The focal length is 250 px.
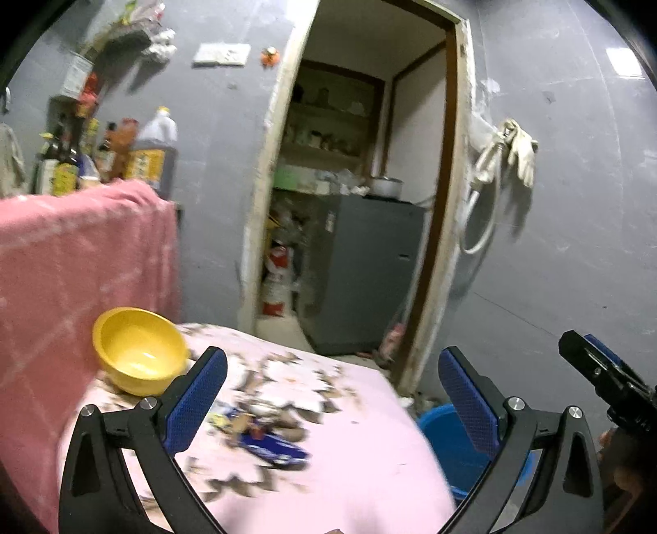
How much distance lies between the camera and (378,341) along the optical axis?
137.5 cm

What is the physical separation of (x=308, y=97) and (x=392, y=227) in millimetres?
1391

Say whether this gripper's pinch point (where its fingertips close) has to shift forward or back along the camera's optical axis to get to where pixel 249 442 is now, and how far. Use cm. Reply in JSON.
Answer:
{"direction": "forward", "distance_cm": 10.1}

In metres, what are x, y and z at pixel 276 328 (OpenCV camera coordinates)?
(-0.338, 0.324, 1.543)

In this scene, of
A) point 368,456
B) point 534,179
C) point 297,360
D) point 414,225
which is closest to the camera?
point 368,456

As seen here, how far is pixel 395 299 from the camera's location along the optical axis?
4.338 ft

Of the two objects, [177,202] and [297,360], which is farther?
[177,202]

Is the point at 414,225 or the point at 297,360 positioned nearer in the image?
the point at 297,360

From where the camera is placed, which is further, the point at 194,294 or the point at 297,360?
the point at 194,294

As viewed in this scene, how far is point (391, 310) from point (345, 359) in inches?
14.22

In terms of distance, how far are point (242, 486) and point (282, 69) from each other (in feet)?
3.083

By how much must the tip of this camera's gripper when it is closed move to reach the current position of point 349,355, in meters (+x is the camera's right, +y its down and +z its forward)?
(0.111, 0.401, 1.230)

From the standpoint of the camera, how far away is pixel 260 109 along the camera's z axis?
1.965 feet

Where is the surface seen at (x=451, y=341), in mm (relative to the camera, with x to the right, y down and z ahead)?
(523, 280, 972)

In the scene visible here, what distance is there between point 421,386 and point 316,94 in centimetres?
218.4

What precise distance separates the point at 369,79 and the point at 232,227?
6.508 ft

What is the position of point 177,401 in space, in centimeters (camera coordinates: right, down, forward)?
(-5.1, 4.2, 6.6)

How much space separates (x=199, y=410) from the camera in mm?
76

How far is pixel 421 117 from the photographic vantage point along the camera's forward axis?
131.1 cm

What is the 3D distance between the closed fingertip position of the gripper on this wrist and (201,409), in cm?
7.4

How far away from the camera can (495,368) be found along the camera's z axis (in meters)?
0.723

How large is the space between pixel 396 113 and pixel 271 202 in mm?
1206

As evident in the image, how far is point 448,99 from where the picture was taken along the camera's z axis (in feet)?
2.697

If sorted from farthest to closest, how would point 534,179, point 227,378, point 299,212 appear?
point 299,212
point 534,179
point 227,378

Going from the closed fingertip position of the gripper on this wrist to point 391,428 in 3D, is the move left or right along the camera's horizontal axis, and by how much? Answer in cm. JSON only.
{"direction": "right", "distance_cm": 8.8}

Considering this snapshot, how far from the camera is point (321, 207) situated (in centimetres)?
133.0

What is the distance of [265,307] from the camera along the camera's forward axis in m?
1.668
